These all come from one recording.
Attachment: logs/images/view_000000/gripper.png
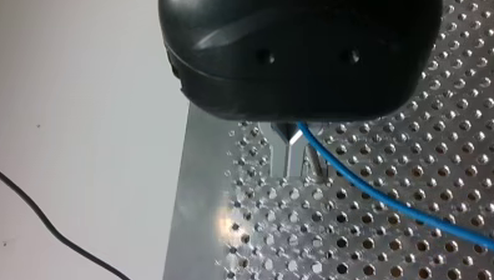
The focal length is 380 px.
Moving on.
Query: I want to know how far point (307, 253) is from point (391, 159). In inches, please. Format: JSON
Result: {"estimate_in": 4.2}
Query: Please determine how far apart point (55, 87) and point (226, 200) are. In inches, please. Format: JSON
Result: {"estimate_in": 43.0}
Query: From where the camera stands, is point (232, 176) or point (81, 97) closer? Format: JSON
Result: {"estimate": "point (232, 176)"}
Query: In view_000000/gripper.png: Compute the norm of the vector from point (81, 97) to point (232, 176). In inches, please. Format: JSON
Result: {"estimate_in": 38.7}
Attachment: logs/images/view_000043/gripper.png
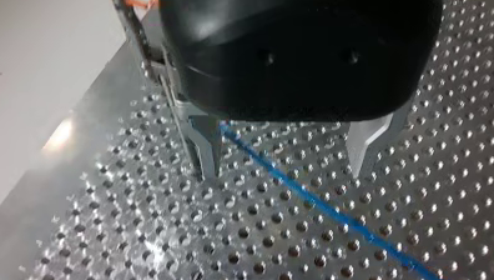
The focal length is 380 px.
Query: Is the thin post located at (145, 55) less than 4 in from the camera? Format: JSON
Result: {"estimate": false}
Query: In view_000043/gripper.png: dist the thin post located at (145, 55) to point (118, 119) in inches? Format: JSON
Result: {"estimate_in": 6.0}
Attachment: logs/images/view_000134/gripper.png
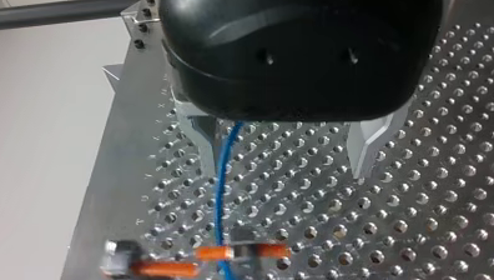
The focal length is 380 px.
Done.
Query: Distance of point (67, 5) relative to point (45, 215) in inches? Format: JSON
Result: {"estimate_in": 30.9}
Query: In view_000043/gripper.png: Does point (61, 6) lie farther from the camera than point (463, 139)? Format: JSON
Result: {"estimate": true}
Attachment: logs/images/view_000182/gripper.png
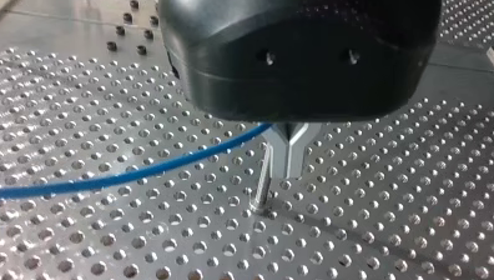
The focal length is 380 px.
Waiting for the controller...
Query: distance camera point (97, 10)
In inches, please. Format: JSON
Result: {"estimate_in": 17.5}
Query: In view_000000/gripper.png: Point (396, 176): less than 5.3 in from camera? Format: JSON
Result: {"estimate": false}
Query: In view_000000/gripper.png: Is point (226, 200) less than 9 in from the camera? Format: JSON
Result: {"estimate": false}
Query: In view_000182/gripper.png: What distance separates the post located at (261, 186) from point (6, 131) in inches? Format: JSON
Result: {"estimate_in": 8.3}
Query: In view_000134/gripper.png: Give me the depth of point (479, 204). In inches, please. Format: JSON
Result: {"estimate_in": 10.2}
